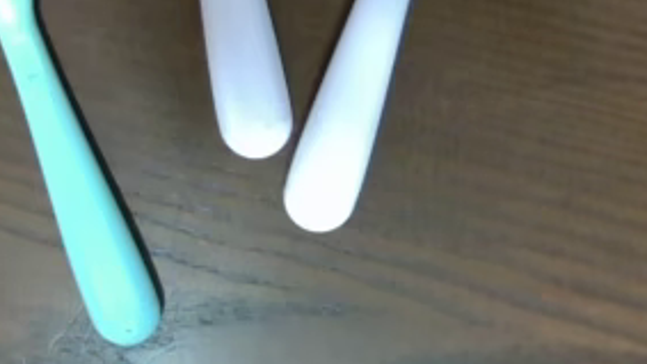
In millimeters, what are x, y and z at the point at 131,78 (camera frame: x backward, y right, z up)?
(-222, -59, 31)

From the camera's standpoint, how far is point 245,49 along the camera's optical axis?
0.216 m

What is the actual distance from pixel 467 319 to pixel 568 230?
0.138ft

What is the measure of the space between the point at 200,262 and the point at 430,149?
80 millimetres

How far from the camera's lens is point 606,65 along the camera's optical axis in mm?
235

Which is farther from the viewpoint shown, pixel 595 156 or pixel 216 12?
pixel 595 156

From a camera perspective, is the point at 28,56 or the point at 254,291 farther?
the point at 254,291

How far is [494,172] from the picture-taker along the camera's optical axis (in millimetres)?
236

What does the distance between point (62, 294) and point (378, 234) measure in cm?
10.2

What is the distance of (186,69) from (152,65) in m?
0.010

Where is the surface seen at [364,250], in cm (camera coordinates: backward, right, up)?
(-23.6, 1.2, -2.2)

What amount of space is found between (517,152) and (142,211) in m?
0.117

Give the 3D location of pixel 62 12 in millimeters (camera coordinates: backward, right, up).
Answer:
(-218, -78, 50)

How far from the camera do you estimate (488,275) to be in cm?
24.0

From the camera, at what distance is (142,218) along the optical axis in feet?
0.747

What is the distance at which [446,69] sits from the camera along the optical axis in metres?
0.231

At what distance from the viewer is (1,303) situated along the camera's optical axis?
22.6 centimetres

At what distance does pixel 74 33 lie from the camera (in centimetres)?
21.9

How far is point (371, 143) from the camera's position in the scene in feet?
0.747

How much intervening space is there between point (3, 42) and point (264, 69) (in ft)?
0.252
